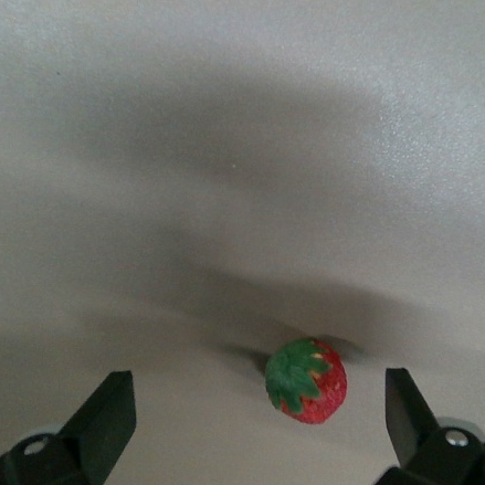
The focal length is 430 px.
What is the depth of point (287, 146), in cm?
16.1
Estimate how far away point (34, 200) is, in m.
0.170
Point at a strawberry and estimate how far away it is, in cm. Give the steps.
Position in the image: (306, 380)
Edge pixels: (277, 351), (335, 410)
Size in the image = sqrt((335 - 277)^2 + (410 - 351)^2) = 83 px
True size ≈ 3.0 cm
Depth = focal length * true size / size in the image = 430 * 3.0 / 83 = 15.5 cm
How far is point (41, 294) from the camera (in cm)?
17.8
